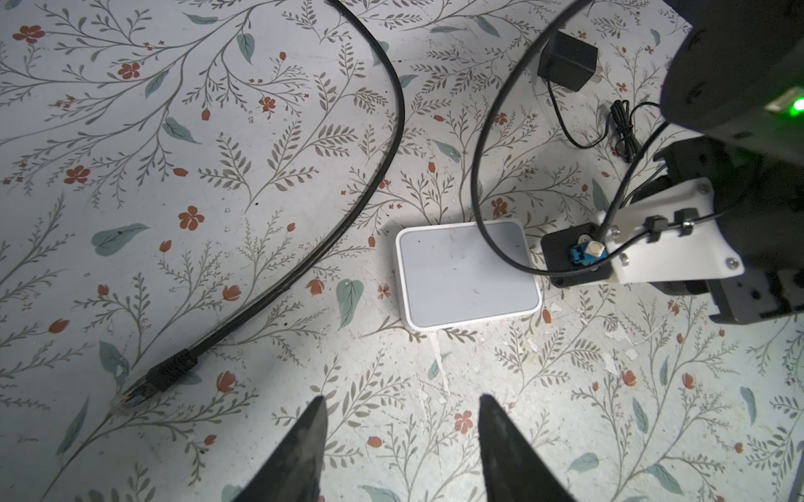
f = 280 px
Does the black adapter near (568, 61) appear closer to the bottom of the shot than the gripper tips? No
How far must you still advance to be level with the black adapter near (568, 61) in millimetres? About 264 mm
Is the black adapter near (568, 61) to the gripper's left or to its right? Right
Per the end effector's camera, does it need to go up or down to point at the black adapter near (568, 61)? Up
